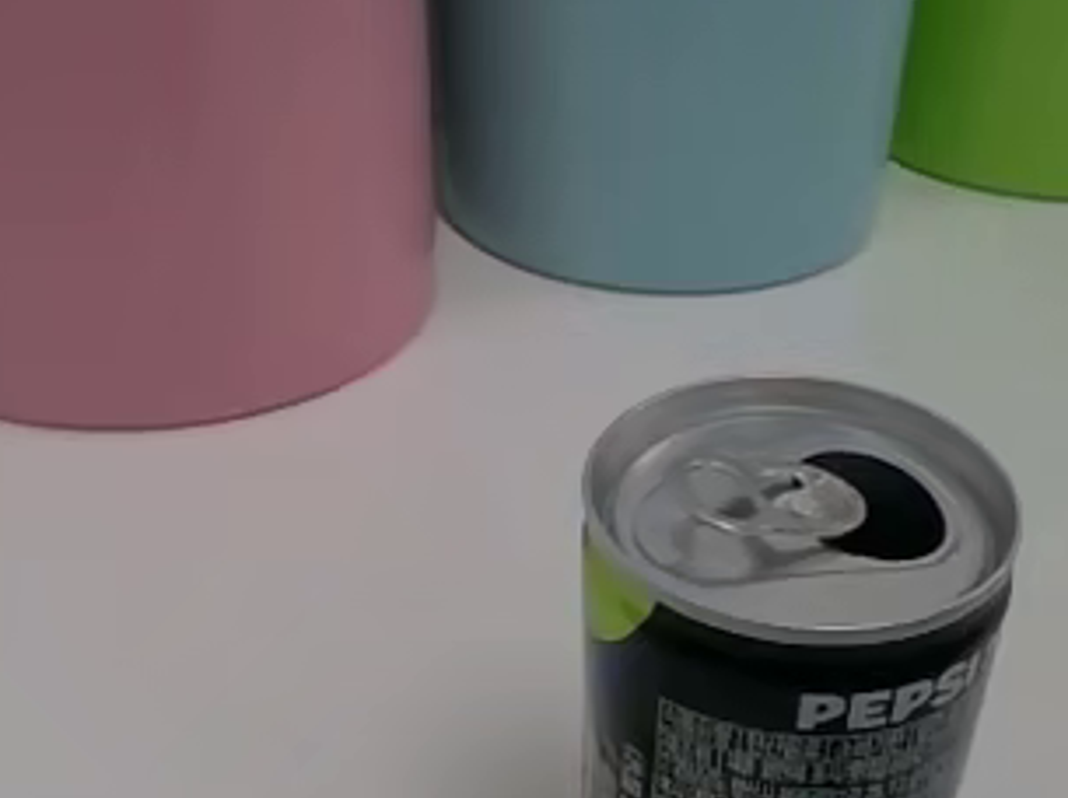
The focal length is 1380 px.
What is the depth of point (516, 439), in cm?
35.4
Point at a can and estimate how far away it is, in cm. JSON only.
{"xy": [786, 649], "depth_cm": 14.9}
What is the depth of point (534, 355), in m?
0.388
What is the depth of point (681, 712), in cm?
15.7
